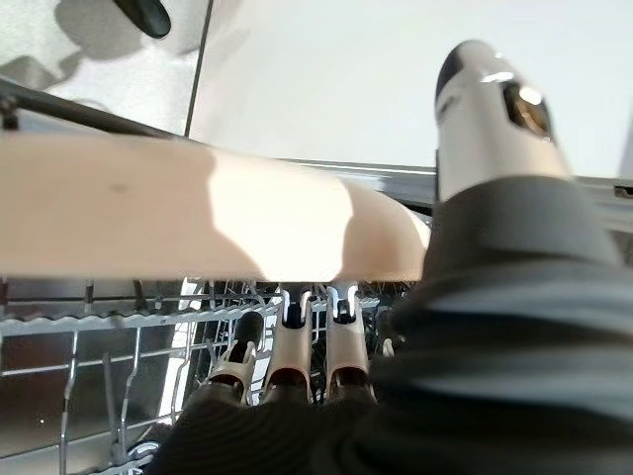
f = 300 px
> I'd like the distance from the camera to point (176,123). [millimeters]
539 mm
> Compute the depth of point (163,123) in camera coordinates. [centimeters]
53.1 cm
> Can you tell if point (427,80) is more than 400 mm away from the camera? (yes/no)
no
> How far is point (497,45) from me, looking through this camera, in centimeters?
18.7 cm
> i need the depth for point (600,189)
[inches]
5.9 in
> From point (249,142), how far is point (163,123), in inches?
10.1 in
